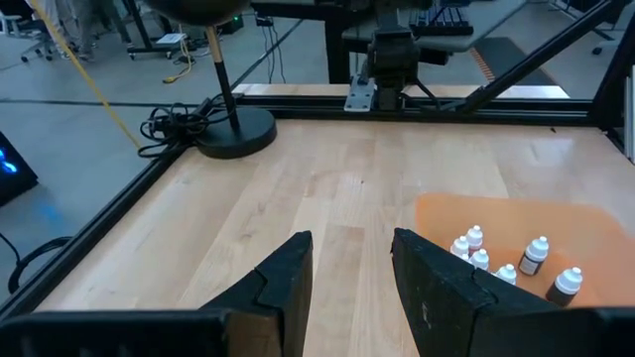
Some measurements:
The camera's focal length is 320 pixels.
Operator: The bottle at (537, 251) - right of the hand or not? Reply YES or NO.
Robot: YES
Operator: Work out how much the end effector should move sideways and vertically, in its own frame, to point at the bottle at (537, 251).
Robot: It's 8.1 in to the right and 4.7 in down.
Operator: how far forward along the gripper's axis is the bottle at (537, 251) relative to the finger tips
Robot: 7.1 in along the approach axis.
